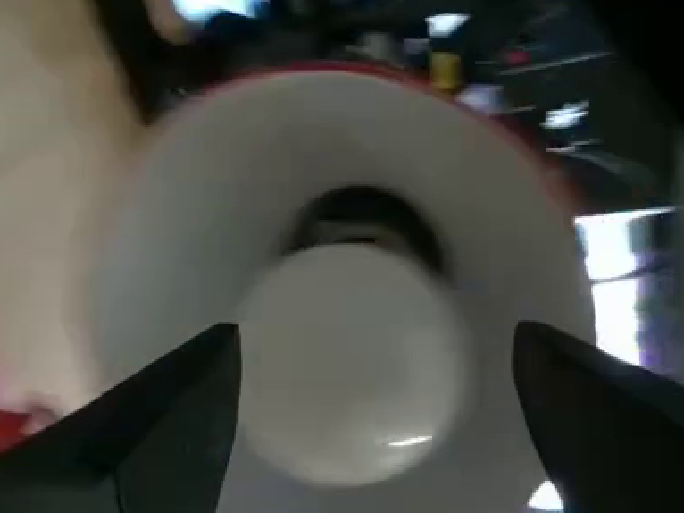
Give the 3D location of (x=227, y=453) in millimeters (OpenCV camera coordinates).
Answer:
(-19, 33, 96)

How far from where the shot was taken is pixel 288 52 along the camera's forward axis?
54.1 cm

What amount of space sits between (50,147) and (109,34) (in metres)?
0.162

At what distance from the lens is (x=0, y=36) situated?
1.397 ft

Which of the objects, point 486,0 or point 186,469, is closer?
point 186,469

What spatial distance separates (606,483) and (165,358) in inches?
2.55

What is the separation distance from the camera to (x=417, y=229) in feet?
0.574

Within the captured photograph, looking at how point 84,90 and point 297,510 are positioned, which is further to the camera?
point 84,90

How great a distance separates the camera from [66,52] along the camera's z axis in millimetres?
498

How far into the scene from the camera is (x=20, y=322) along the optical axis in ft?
1.363

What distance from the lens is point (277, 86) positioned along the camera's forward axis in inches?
5.30

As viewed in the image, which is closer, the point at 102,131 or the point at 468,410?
the point at 468,410

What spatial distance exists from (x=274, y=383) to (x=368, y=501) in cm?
3.8

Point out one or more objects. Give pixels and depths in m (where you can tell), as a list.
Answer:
- shade (175, 208)
- lightbulb (345, 361): 0.152 m

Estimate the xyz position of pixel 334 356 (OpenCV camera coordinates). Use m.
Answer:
(-0.002, 0.026, 0.152)

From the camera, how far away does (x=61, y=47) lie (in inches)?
19.43

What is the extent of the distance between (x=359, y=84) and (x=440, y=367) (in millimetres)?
73

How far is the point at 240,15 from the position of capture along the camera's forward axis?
1.818ft
